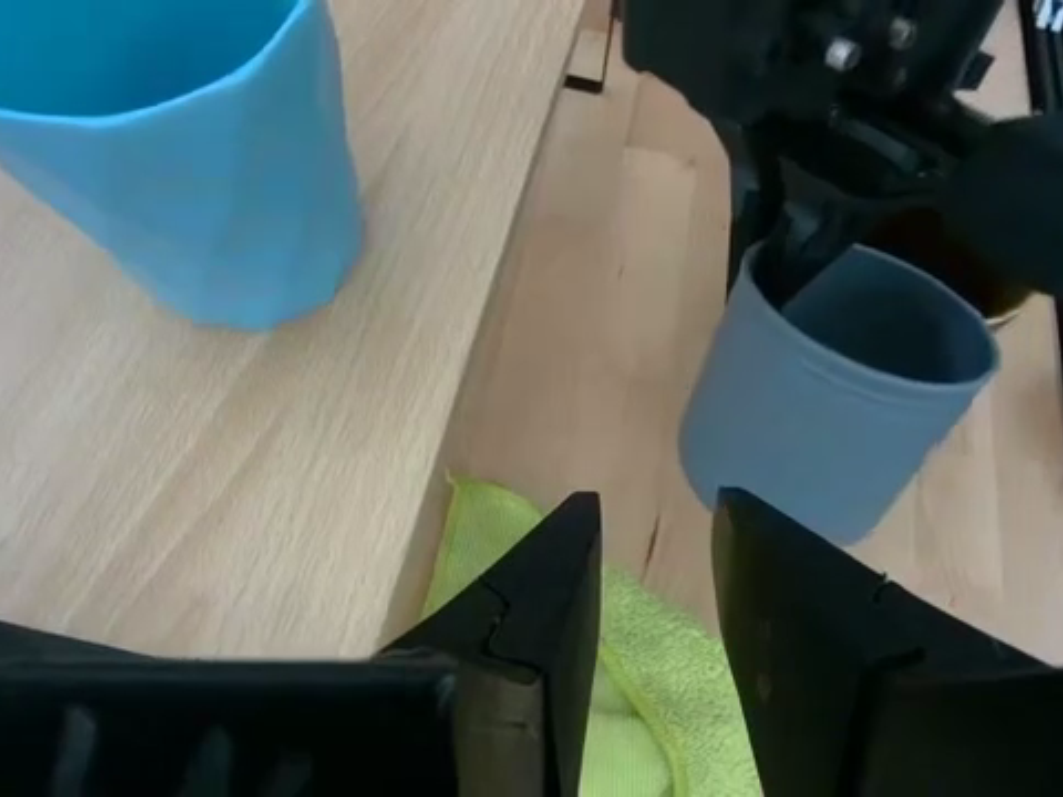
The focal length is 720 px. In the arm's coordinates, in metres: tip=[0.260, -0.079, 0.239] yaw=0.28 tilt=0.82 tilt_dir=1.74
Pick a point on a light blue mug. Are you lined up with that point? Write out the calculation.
Light blue mug: at (156, 131)
Spot straight below the gripper: (584, 637)
Offset right in the picture ≈ -0.099 m
Offset up in the picture ≈ 0.084 m
Picture right, in the arm's axes = (cos(yaw), sin(yaw)) = (cos(0.28), sin(0.28)) = (0.961, 0.276)
Picture up, in the arm's axes = (-sin(yaw), cos(yaw)) = (-0.276, 0.961)
Move = offset right * picture right + offset up * picture up = -0.099 * (0.961, 0.276) + 0.084 * (-0.276, 0.961) = (-0.118, 0.053) m
New position = tip + move = (0.260, -0.079) + (-0.118, 0.053) = (0.142, -0.026) m
Length of the move = sqrt((-0.118)^2 + 0.053^2) = 0.129 m
Lined up (within 0.02 m)? 0.129 >= 0.02, so no
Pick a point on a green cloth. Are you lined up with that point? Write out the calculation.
Green cloth: at (667, 740)
Spot straight below the gripper: (584, 637)
Offset right in the picture ≈ 0.047 m
Offset up in the picture ≈ -0.023 m
Picture right, in the arm's axes = (cos(yaw), sin(yaw)) = (cos(0.28), sin(0.28)) = (0.961, 0.276)
Picture up, in the arm's axes = (-sin(yaw), cos(yaw)) = (-0.276, 0.961)
Move = offset right * picture right + offset up * picture up = 0.047 * (0.961, 0.276) + (-0.023) * (-0.276, 0.961) = (0.052, -0.009) m
New position = tip + move = (0.260, -0.079) + (0.052, -0.009) = (0.312, -0.088) m
Length of the move = sqrt(0.052^2 + (-0.009)^2) = 0.053 m
Lined up (within 0.02 m)? 0.053 >= 0.02, so no
